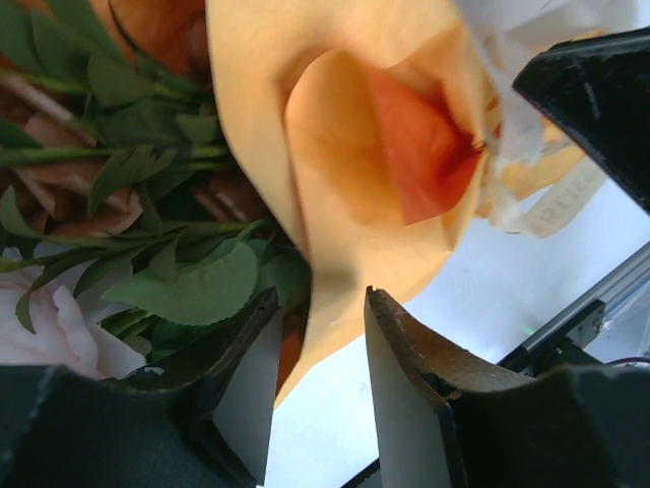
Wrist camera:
Prompt: Of the two, point (458,255) and the leaves at (193,290), which one is farther back?
Response: Of point (458,255) and the leaves at (193,290), the more remote from the camera is point (458,255).

Prompt: Give me the depth of the bouquet at (340,193). Round it.
Response: The bouquet at (340,193) is at a depth of 15 centimetres.

Prompt: At what distance from the camera does point (556,283) appear? Round it.
Response: The z-distance from the camera to point (556,283) is 44 centimetres.

Prompt: How far away from the viewer does point (418,212) sit? Round it.
Response: Point (418,212) lies at roughly 16 centimetres from the camera.

Prompt: Depth estimate for point (222,142), please. Round it.
Response: The photo places point (222,142) at a depth of 14 centimetres.

